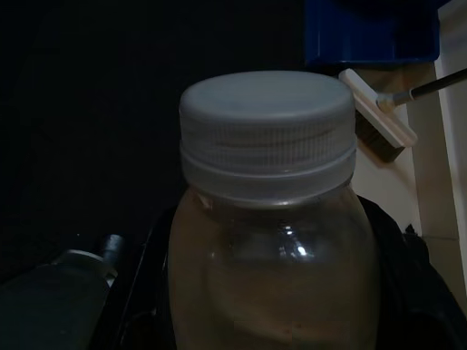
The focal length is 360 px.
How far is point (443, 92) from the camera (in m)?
0.42
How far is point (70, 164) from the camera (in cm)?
33.9
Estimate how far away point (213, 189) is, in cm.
6.4
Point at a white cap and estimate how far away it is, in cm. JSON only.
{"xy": [265, 133], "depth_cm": 5.8}
